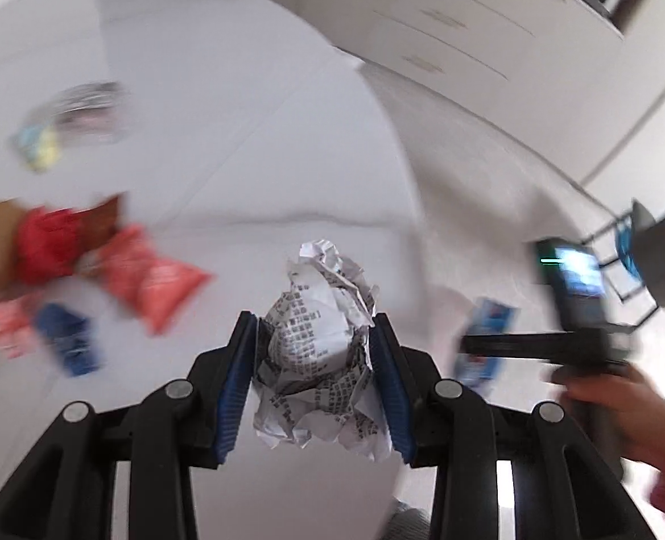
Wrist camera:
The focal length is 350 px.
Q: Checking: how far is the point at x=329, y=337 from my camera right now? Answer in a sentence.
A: That's 0.10 metres.
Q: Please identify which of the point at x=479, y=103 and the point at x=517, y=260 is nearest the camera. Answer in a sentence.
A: The point at x=517, y=260 sits closer.
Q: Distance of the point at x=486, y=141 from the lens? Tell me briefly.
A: 1.65 metres or so.
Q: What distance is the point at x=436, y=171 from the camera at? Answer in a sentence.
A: The camera is 1.43 metres from the point at x=436, y=171.
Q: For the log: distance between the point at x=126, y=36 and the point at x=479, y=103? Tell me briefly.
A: roughly 1.79 metres
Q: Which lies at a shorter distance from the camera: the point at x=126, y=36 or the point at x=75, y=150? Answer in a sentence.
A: That would be the point at x=75, y=150.
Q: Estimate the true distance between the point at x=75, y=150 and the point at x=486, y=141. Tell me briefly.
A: Roughly 1.85 metres in a straight line.
